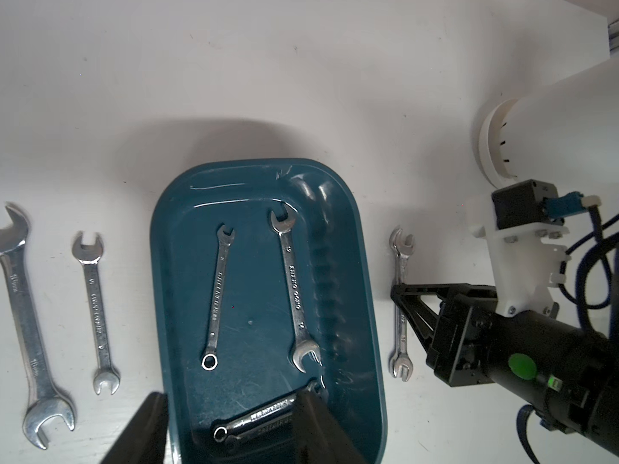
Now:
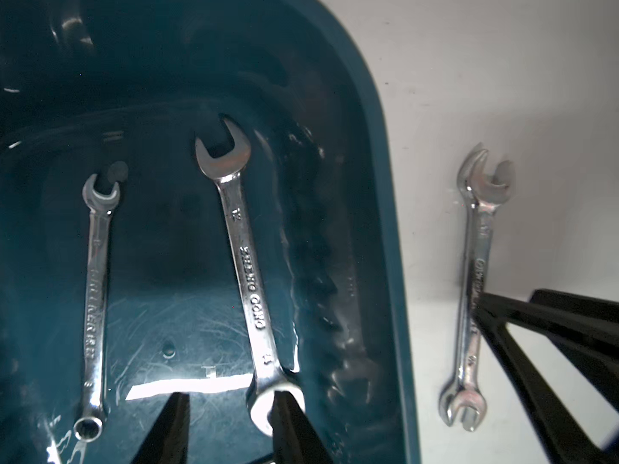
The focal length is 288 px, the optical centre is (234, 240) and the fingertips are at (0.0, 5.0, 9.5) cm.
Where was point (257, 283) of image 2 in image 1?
[297, 285]
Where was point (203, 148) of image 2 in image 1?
[274, 216]
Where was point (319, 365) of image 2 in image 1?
[328, 334]
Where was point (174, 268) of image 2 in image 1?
[256, 275]
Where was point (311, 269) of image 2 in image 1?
[324, 278]
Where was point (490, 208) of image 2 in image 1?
[405, 257]
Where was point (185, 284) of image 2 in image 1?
[261, 284]
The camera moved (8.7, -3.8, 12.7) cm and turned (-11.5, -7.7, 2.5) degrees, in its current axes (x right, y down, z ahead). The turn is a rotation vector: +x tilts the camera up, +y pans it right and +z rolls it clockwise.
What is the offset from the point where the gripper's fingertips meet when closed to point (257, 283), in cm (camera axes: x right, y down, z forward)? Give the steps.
Match in image 1: (297, 285)
Lens distortion: small
Corrected for the turn = (297, 285) rotated by (11.5, 7.7, -2.5) degrees = (339, 224)
Disparity in x = 339 - 257 = 82 px
Pixels from centre = 339 - 234 = 105 px
Depth = (focal length × move right - pixels from centre × move ahead) / disparity = (288 × 8.7 - 105 × 12.7) / 82 = (2505.6 - 1333.5) / 82 = 1172.1 / 82 = 14.3 cm
Right of the camera ≈ 1.2 cm
Down from the camera ≈ 2.0 cm
Offset = (right, down, depth) - fingertips = (1.2, 2.0, 14.3) - (0.0, 5.0, 9.5) = (1.2, -3.0, 4.8) cm
Between the fingers? no
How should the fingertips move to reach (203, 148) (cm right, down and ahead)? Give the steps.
Match in image 1: (274, 216)
Lens distortion: small
Corrected for the turn = (274, 216) rotated by (11.5, 7.7, -2.5) degrees = (314, 152)
Disparity in x = 314 - 203 = 111 px
Pixels from centre = 314 - 234 = 80 px
Depth = (focal length × move right - pixels from centre × move ahead) / disparity = (288 × 8.7 - 80 × 12.7) / 111 = (2505.6 - 1016) / 111 = 1489.6 / 111 = 13.4 cm
Right of the camera ≈ -1.4 cm
Down from the camera ≈ -4.0 cm
Offset = (right, down, depth) - fingertips = (-1.4, -4.0, 13.4) - (0.0, 5.0, 9.5) = (-1.4, -9.0, 3.9) cm
Between the fingers? no
